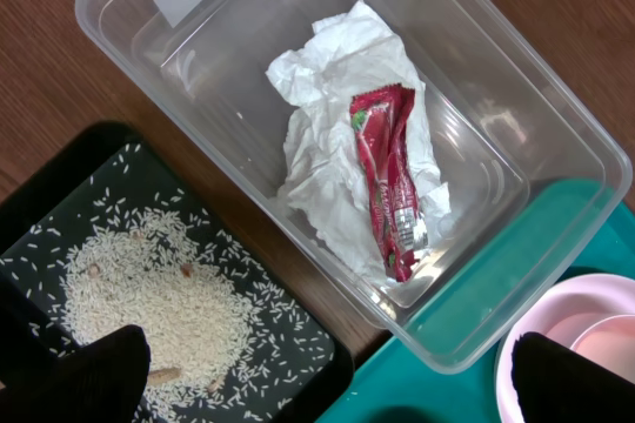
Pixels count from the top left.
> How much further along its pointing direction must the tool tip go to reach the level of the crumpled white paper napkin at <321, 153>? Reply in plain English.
Projected onto the approach axis, the distance from the fingertips to the crumpled white paper napkin at <321, 153> comes to 195 millimetres.
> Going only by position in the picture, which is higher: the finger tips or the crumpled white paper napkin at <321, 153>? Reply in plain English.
In the picture, the crumpled white paper napkin at <321, 153> appears higher than the finger tips.
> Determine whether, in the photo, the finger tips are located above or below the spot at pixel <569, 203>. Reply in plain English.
The finger tips appear below the spot at pixel <569, 203> in the photo.
